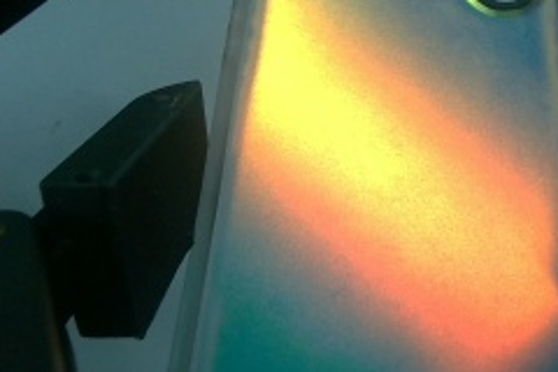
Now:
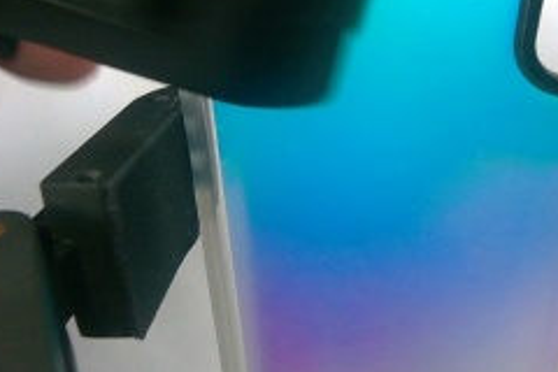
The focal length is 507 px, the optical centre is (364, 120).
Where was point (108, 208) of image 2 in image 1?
on the gripper
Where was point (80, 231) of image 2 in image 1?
on the gripper
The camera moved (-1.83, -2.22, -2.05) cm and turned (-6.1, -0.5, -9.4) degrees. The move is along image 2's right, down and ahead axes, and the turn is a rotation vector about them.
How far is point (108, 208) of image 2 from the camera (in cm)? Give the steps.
Match in image 1: it moves with the camera, so can't triangulate
Depth by eye ≈ 6.5 cm
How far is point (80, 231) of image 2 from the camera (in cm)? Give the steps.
Match in image 1: it moves with the camera, so can't triangulate
Depth by eye ≈ 6.6 cm
